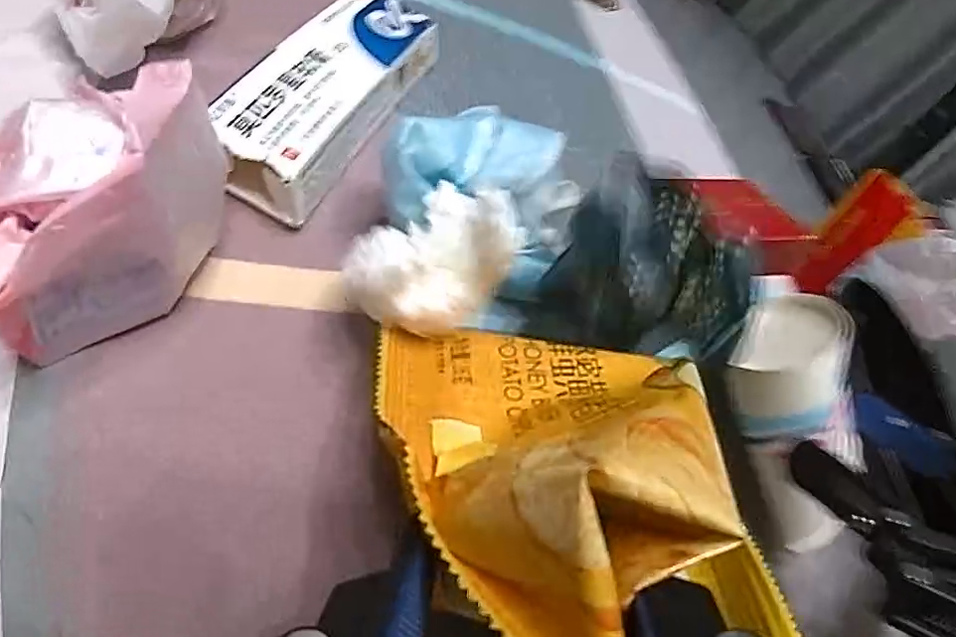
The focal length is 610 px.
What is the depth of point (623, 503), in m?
0.095
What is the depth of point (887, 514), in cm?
16.8
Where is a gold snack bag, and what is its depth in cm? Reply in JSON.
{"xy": [566, 478], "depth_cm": 9.1}
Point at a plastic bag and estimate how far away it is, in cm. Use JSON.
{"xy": [96, 196], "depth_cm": 10.1}
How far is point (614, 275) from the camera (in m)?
0.150
